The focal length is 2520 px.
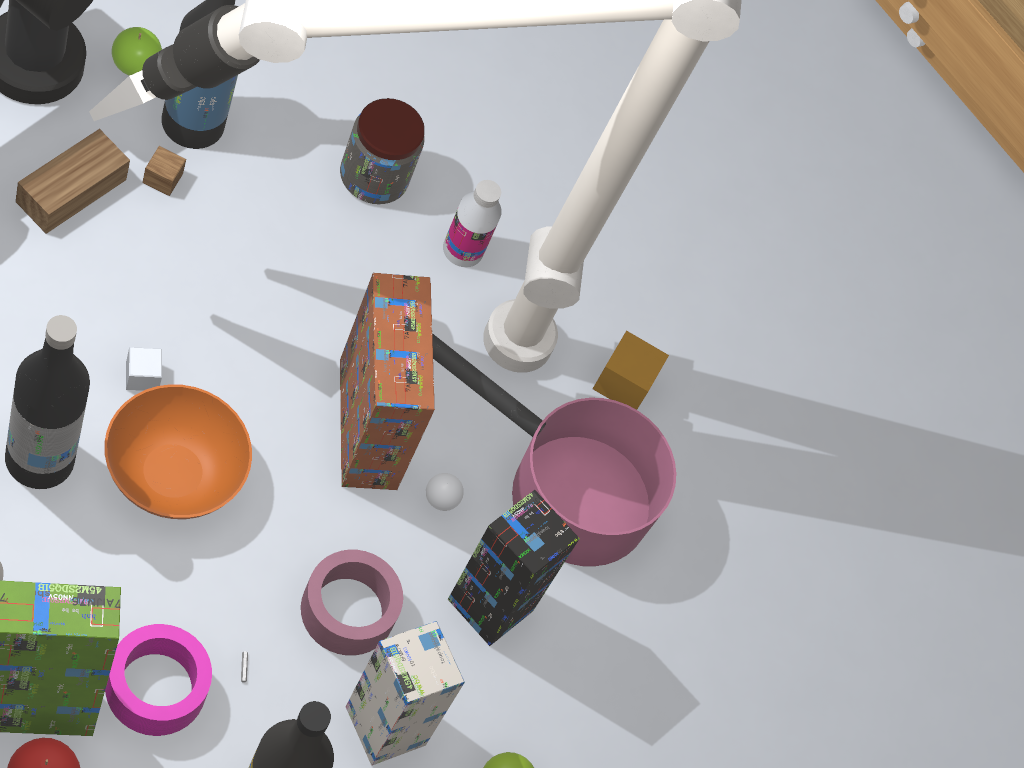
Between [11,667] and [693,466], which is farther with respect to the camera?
[693,466]

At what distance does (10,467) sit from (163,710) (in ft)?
1.086

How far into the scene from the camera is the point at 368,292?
2.748m

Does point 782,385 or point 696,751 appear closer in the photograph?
point 696,751

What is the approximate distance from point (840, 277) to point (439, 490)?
0.632 metres

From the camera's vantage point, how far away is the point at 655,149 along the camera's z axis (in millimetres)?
3150

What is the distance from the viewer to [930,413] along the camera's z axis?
3.066 metres

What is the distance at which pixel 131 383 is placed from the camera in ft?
9.224

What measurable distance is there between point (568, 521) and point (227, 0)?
2.250ft

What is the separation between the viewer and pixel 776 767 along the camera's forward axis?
2.802m

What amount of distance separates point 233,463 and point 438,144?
52.6 cm

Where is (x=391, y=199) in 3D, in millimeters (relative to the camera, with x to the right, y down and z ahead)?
(-144, -221, 3008)

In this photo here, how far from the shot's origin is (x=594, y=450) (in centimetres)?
292.7

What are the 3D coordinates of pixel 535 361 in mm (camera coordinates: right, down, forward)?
(27, -26, 2933)

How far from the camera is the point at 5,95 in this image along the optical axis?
2.958 metres

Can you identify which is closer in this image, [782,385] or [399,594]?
[399,594]

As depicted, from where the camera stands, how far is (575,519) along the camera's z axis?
2.880 m
